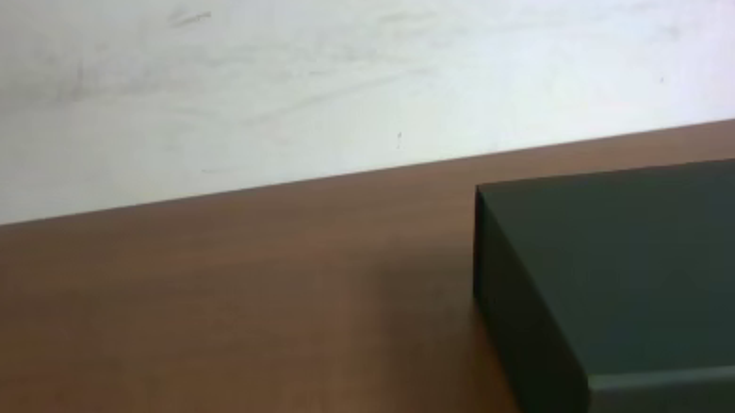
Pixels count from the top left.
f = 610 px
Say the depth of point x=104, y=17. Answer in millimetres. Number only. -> 533
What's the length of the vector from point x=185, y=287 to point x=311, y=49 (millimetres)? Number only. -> 255
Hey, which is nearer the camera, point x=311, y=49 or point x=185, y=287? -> point x=185, y=287
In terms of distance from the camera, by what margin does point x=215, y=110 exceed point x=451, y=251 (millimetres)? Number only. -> 99
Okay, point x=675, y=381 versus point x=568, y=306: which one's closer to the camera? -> point x=675, y=381
